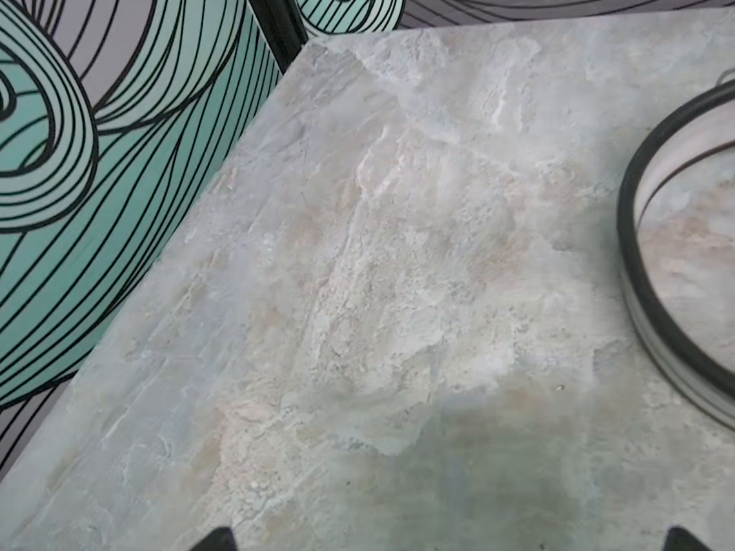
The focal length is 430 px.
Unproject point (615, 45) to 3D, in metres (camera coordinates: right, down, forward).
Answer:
(0.185, -0.161, 0.303)

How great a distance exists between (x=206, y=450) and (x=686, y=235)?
0.251m

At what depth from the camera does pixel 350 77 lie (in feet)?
1.250

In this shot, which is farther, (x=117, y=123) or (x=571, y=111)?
(x=117, y=123)

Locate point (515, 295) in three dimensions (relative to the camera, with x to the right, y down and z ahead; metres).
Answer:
(0.074, 0.009, 0.207)

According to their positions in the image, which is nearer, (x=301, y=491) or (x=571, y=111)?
(x=301, y=491)

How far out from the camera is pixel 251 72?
45.2 centimetres

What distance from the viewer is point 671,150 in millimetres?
189

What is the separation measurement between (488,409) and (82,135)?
12.07 inches

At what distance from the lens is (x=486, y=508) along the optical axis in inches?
6.14

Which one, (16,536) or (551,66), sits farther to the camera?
(551,66)

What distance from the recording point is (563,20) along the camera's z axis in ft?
1.122

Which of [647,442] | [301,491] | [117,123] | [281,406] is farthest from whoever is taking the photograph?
[117,123]

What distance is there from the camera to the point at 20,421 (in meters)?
0.297

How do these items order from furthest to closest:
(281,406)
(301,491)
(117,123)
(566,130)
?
(117,123) → (566,130) → (281,406) → (301,491)

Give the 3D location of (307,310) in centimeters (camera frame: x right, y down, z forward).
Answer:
(-3.0, 1.8, 24.3)

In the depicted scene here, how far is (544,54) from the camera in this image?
1.054 ft

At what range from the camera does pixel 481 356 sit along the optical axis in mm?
193

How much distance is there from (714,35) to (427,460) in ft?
1.107

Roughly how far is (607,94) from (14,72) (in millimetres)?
356

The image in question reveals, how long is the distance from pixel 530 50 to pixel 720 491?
30.8cm

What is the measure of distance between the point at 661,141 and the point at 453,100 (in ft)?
0.545

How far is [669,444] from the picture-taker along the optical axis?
14.6 centimetres
